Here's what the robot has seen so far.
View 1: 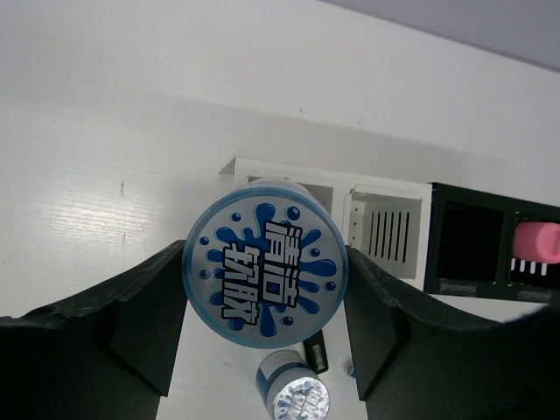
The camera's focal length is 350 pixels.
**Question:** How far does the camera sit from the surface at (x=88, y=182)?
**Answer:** 355 mm.

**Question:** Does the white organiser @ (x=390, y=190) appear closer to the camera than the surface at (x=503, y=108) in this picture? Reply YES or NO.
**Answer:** YES.

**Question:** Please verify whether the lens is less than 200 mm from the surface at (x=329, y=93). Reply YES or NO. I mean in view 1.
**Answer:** NO.

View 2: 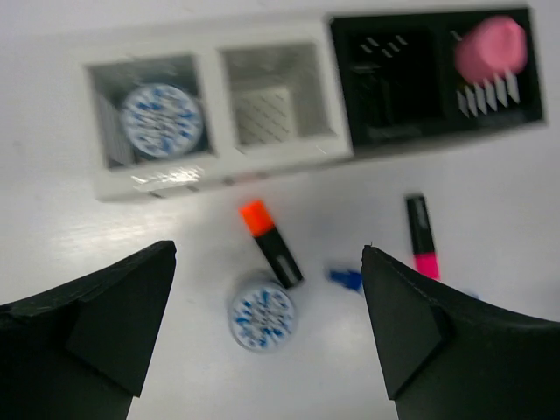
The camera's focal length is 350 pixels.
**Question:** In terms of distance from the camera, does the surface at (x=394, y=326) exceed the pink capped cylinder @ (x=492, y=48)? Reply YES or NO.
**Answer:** NO.

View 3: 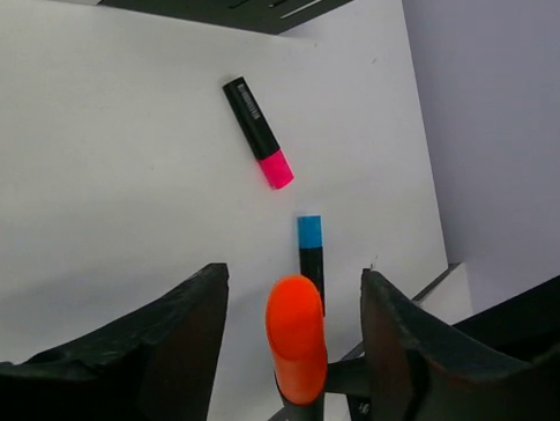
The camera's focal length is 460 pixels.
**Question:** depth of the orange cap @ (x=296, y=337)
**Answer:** 126 mm.

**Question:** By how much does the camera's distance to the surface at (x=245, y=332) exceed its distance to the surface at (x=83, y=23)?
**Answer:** 77 mm.

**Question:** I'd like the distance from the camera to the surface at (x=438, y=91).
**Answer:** 728 mm.

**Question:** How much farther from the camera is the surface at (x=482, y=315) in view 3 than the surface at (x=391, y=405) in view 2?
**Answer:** 75 mm.

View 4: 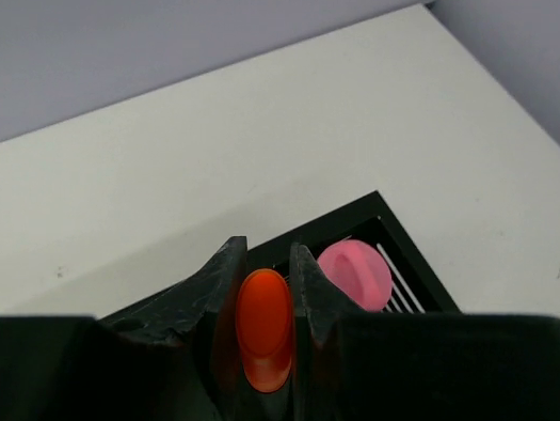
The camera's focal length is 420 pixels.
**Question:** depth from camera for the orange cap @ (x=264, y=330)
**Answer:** 110 mm.

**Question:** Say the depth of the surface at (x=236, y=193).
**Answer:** 393 mm.

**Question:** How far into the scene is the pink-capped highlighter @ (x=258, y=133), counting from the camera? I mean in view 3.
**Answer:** 409 mm.

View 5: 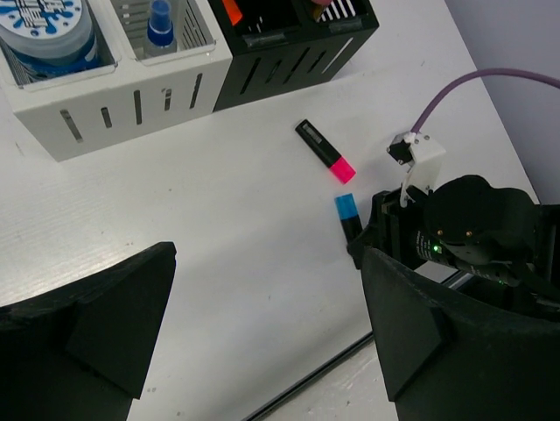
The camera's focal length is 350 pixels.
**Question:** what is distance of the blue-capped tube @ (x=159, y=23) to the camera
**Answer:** 292 mm.

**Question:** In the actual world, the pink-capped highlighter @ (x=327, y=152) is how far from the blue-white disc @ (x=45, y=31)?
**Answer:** 332 mm.

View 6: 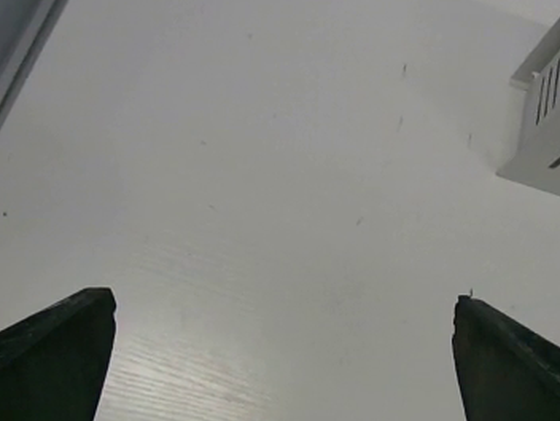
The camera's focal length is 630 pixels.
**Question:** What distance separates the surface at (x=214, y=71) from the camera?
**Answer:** 540 mm.

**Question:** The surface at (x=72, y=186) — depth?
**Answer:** 482 mm.

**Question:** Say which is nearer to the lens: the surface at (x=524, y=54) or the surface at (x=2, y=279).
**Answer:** The surface at (x=2, y=279).

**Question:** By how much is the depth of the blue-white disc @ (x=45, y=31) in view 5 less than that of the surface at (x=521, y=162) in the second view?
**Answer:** 209 mm.

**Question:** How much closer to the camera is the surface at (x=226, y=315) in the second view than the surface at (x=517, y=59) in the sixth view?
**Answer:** 216 mm.

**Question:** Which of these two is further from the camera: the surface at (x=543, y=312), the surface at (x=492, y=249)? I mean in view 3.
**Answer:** The surface at (x=492, y=249).

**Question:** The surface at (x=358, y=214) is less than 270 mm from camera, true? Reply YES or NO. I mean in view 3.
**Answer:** NO.

